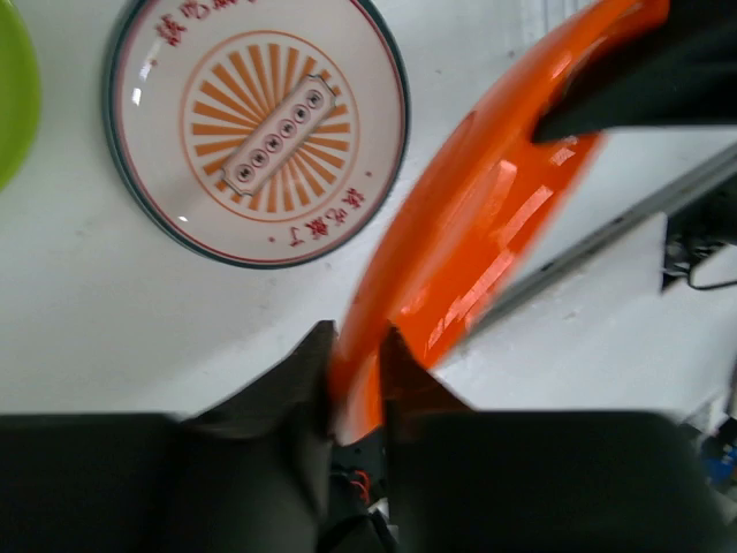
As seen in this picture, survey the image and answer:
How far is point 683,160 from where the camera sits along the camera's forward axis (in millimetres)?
527

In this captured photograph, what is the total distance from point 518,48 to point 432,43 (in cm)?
8.4

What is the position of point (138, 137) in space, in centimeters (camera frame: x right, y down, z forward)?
(-12.3, -7.7, 23.6)

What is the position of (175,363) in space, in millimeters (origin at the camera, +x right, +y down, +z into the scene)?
(-135, 55, 309)

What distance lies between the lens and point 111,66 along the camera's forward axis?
0.218m

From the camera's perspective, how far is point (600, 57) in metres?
0.127

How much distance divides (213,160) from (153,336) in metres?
0.123

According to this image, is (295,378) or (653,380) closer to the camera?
(295,378)

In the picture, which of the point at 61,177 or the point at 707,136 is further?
the point at 707,136

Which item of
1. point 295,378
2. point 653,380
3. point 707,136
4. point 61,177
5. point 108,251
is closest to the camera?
point 295,378

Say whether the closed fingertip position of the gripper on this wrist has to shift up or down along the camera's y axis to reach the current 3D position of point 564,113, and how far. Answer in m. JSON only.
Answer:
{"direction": "up", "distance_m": 0.067}

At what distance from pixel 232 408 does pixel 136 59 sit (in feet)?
0.716

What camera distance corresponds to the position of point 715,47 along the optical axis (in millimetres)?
122

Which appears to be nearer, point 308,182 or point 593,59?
point 593,59

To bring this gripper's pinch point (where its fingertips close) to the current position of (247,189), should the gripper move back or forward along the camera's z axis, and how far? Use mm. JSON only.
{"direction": "forward", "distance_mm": 132}

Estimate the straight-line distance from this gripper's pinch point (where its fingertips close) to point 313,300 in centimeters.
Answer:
19.9

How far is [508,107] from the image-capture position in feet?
0.396

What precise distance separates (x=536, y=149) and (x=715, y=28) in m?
0.055

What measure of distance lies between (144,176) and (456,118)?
227mm

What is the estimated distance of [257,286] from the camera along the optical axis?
31.8cm

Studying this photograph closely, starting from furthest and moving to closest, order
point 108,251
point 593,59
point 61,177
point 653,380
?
point 653,380 > point 108,251 > point 61,177 > point 593,59

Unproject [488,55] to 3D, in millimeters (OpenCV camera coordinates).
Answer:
(90, -174, 343)

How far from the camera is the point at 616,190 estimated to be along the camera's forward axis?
0.484 meters

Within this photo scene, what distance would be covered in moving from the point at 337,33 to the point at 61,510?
0.293 metres

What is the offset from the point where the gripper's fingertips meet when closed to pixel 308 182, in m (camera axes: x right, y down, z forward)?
(-0.036, -0.083, 0.150)

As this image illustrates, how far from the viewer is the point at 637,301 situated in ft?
1.912

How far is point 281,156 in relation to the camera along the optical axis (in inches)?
11.17
